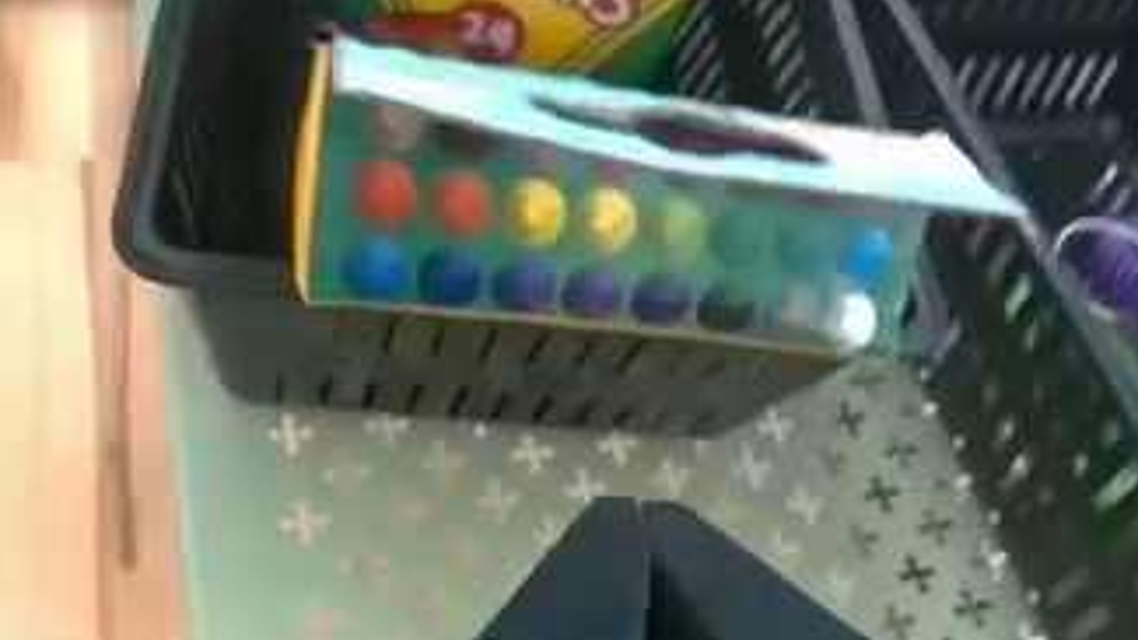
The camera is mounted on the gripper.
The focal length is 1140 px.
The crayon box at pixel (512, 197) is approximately 30 mm in width.
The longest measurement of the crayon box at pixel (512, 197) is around 77 mm.
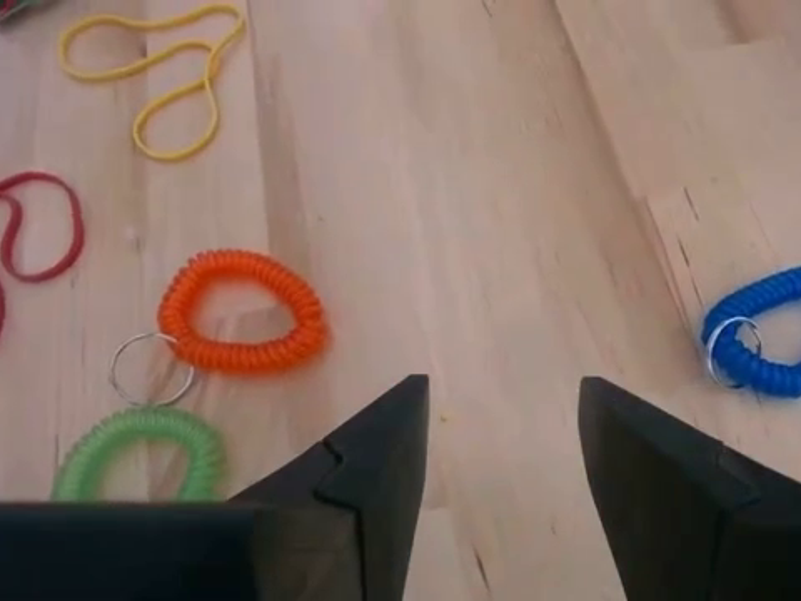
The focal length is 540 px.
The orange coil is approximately 56 mm in width.
